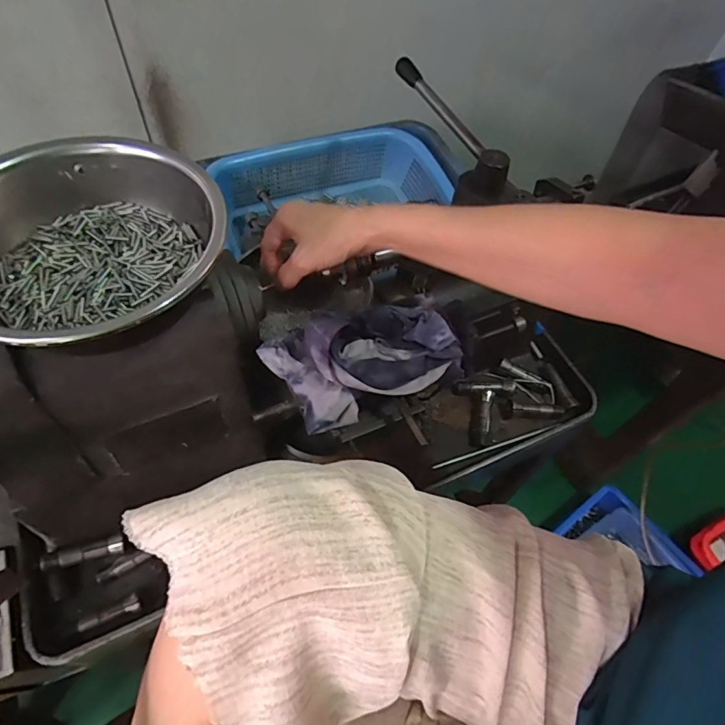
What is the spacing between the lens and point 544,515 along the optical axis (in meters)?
1.321

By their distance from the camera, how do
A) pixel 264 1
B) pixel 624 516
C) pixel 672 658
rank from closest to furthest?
pixel 672 658 < pixel 264 1 < pixel 624 516

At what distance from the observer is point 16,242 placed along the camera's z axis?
0.356m

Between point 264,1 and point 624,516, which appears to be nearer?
point 264,1

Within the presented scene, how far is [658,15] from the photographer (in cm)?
87.8

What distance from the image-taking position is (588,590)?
0.343 metres

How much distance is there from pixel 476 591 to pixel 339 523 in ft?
0.344

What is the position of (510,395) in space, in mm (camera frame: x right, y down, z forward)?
(202, 46, 664)

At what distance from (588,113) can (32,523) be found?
1208 mm

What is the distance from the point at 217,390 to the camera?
0.430 metres

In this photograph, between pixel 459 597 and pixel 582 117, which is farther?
pixel 582 117

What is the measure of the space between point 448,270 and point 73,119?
602mm

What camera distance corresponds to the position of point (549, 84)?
979 mm

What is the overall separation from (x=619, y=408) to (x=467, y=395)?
26.76 inches

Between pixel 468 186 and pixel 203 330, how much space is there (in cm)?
30.3

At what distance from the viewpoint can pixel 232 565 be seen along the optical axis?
26.5 centimetres

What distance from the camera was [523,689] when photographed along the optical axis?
0.321 m

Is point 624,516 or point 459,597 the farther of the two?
point 624,516

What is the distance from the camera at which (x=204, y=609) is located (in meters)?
0.268

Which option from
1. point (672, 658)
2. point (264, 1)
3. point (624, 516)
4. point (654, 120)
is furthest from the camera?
point (624, 516)

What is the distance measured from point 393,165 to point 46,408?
61.3cm

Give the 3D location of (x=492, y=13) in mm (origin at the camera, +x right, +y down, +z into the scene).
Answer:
(230, -613, 854)

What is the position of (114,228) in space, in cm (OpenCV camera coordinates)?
(-19.1, -10.3, 37.4)
